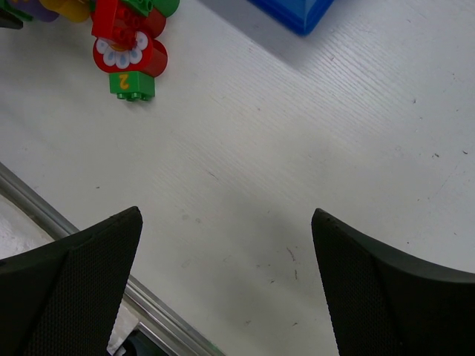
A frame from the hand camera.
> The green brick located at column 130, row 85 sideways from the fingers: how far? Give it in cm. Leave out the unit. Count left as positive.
+9.5
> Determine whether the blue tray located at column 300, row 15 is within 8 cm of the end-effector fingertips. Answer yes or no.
No.
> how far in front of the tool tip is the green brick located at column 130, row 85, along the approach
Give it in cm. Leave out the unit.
16.0
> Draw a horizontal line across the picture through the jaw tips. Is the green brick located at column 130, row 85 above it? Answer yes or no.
Yes.
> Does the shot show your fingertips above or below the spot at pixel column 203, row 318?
Above.
